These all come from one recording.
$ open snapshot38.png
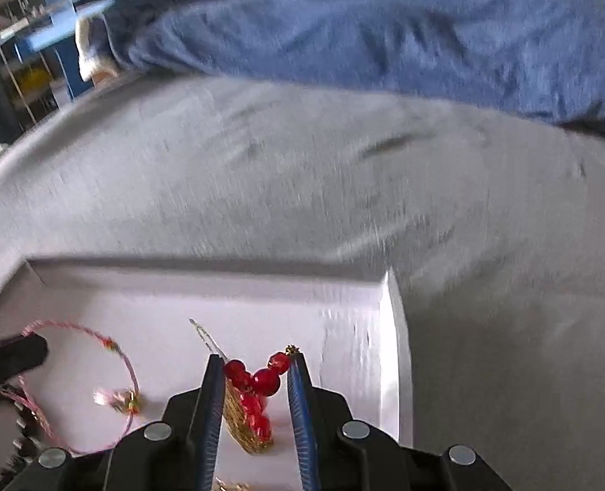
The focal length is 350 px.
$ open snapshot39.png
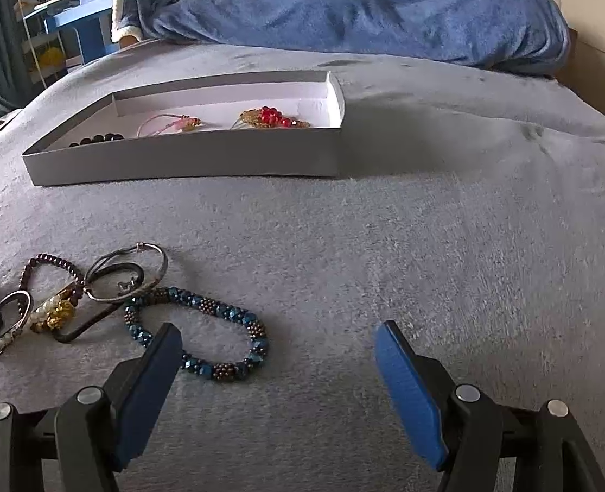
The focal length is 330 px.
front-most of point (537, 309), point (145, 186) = point (537, 309)
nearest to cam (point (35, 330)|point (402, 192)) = point (35, 330)
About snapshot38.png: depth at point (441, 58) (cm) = 56
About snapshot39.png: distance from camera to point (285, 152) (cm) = 22
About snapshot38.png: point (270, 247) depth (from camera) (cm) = 27
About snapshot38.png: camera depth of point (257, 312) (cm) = 22
